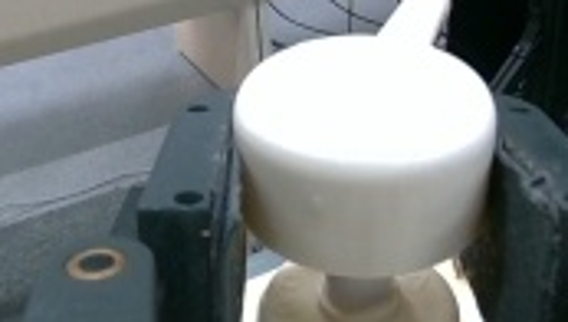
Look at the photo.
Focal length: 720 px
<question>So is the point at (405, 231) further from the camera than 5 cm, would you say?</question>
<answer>Yes.</answer>
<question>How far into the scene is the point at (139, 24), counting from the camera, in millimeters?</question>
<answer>1538</answer>
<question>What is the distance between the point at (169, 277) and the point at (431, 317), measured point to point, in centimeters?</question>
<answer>4.1</answer>
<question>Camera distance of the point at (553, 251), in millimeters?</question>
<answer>77</answer>
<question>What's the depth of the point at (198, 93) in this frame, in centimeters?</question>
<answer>200.6</answer>
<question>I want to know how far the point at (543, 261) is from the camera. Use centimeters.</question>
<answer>7.9</answer>
